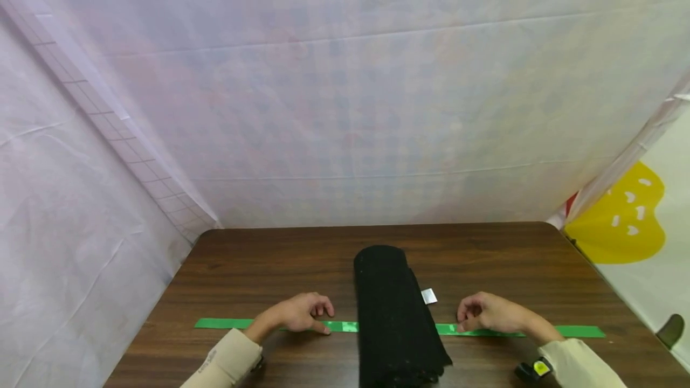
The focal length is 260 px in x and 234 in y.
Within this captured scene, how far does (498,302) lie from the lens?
0.460m

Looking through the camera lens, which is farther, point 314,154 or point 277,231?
point 277,231

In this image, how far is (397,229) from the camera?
2.474ft

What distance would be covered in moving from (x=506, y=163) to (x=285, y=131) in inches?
18.73

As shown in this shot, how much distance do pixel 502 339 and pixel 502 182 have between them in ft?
1.186

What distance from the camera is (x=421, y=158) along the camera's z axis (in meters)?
0.549

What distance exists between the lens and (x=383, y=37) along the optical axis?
386 millimetres

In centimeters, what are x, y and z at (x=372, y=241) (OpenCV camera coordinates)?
(9.9, 14.0, 72.4)

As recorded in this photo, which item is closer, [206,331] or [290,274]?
[206,331]

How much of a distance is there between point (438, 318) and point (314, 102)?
52.3 centimetres

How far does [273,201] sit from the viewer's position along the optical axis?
68.2 centimetres

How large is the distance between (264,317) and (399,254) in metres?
0.290

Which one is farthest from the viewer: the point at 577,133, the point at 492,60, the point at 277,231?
the point at 277,231

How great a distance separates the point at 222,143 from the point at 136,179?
0.690ft

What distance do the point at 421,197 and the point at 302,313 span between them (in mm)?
394

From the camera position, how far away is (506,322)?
1.431 ft

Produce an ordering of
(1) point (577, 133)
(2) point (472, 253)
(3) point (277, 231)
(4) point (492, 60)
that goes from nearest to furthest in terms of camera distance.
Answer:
(4) point (492, 60) → (1) point (577, 133) → (2) point (472, 253) → (3) point (277, 231)

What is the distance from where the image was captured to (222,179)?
62.7 cm

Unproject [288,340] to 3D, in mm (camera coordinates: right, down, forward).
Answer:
(-90, 308, 504)

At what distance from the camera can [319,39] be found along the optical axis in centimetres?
38.9

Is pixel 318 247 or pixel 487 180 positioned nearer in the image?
pixel 487 180

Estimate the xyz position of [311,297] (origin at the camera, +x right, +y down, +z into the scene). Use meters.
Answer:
(-0.047, 0.221, 0.515)

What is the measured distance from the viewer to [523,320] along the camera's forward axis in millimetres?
419
